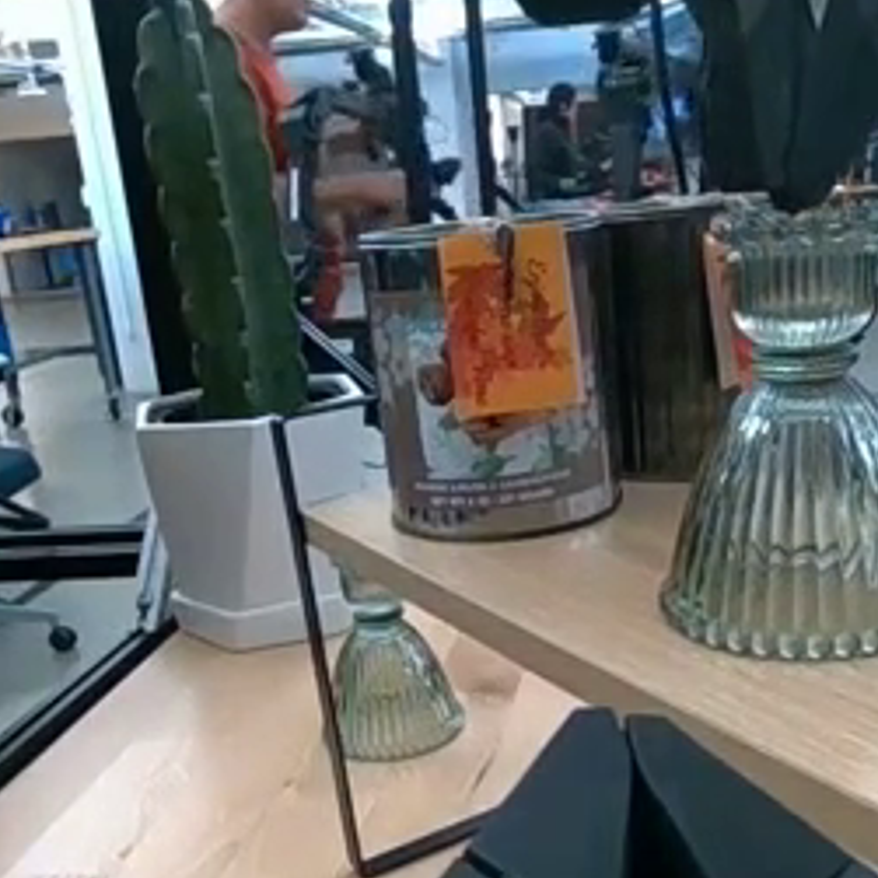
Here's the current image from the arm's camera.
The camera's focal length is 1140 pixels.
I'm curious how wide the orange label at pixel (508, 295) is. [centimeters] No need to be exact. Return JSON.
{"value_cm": 3}
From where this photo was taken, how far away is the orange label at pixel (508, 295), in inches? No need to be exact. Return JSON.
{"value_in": 12}
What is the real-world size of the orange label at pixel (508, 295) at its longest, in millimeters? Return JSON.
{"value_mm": 50}
